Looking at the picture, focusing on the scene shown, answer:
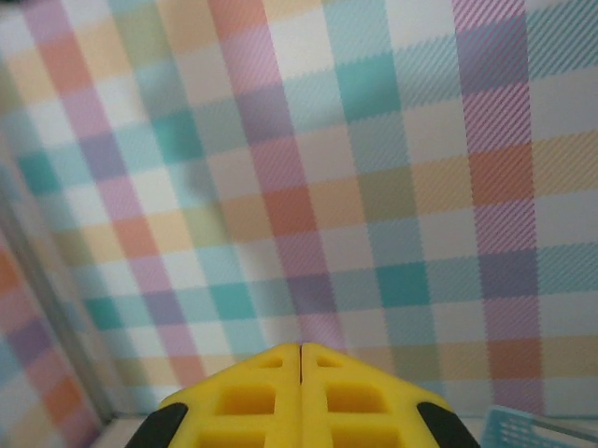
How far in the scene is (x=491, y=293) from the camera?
0.635 metres

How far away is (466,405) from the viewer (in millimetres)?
725

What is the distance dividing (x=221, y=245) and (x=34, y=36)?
51.2 cm

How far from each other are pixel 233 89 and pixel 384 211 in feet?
1.079

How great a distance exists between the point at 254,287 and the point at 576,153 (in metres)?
0.585

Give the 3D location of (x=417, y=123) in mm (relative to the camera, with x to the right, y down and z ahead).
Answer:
(190, -158, 568)

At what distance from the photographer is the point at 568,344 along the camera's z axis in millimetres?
635

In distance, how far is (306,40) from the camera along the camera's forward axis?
56.2cm

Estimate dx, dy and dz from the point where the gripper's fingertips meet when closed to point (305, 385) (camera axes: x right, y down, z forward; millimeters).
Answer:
(0, -5, -23)

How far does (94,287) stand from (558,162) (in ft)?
3.100

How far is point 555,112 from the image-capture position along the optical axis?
1.704 feet

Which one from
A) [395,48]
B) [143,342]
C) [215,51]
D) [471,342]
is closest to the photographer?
[395,48]

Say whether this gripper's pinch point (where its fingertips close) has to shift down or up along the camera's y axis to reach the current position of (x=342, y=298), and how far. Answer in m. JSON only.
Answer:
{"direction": "down", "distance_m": 0.105}

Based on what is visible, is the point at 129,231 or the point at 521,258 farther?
the point at 129,231

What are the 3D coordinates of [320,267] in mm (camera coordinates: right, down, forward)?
(50, 80, 694)

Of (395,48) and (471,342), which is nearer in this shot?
(395,48)

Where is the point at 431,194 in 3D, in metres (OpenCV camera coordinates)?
(0.224, -0.050, 0.600)

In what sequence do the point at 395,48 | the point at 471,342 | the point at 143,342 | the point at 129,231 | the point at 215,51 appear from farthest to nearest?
the point at 143,342
the point at 129,231
the point at 471,342
the point at 215,51
the point at 395,48

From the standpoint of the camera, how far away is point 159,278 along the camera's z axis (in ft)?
2.612

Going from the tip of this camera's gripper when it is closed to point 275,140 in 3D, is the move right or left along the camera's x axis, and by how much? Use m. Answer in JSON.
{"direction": "left", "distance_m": 0.035}

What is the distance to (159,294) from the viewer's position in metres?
0.813

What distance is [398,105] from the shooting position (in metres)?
0.565

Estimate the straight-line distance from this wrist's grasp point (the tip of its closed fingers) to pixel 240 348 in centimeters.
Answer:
76.8

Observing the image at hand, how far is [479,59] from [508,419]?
22.89 inches

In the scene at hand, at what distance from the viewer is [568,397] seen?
0.668m

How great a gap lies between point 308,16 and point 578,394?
0.804 m

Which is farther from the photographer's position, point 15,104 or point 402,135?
point 15,104
